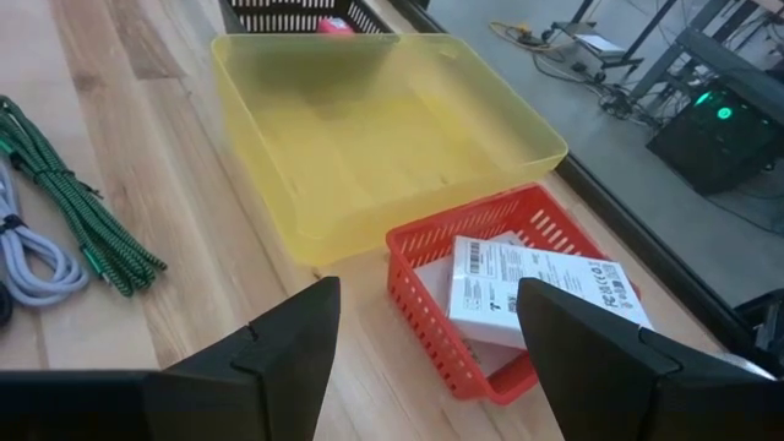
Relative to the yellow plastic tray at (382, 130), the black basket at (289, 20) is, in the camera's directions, 10.2 cm to the left, 12.9 cm up and 3.6 cm forward.
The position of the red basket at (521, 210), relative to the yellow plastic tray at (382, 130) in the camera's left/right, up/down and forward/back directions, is 11.4 cm to the right, 8.1 cm down and 7.2 cm back.
